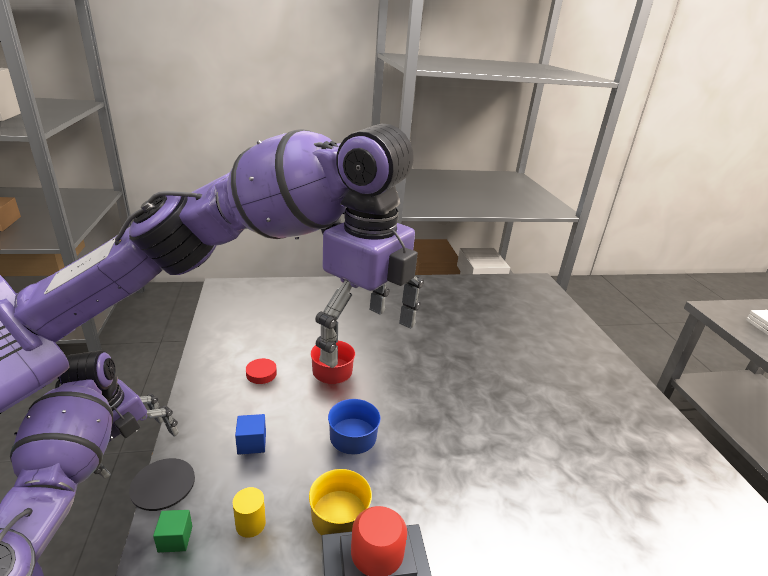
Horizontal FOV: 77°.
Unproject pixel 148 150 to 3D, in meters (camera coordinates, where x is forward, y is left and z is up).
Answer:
(2.894, 1.406, 0.821)

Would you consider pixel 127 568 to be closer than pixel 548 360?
Yes

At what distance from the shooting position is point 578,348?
151.5 cm

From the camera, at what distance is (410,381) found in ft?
4.33

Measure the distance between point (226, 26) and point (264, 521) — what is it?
8.603 feet

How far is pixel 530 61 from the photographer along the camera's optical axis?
300.6 cm

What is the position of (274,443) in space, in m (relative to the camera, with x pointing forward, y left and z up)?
(1.100, 0.249, -0.353)

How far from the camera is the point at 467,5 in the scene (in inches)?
109.88

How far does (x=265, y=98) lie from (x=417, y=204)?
3.780 feet

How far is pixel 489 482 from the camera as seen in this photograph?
1.05 m

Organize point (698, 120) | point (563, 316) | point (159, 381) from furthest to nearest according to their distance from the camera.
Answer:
1. point (698, 120)
2. point (159, 381)
3. point (563, 316)

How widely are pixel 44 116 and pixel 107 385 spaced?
198.5 cm

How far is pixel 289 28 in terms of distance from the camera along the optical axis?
8.856 ft

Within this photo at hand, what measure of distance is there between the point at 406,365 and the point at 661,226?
10.789 feet

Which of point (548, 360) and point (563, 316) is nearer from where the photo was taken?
point (548, 360)

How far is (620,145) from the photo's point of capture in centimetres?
339.4

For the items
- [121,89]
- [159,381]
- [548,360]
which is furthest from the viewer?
[121,89]

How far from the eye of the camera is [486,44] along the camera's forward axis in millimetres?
2914

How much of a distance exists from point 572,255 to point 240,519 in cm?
226.8

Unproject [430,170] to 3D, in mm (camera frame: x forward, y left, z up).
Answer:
(3113, -299, 755)

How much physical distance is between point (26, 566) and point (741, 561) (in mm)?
1194

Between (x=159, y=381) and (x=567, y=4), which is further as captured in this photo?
(x=567, y=4)

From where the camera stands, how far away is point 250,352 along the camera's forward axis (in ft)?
4.52
